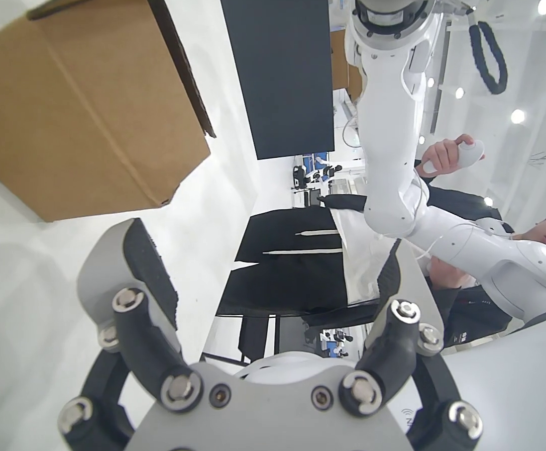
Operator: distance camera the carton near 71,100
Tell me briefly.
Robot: Estimated at 3.2 inches.
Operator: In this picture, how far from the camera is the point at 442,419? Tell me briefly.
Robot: It's 2.4 inches away.
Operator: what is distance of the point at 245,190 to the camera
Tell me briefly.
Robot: The point at 245,190 sits about 19.6 inches away.
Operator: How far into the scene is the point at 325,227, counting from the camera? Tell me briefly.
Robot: I'd say 29.7 inches.
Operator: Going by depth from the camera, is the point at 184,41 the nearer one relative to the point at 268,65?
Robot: Yes.
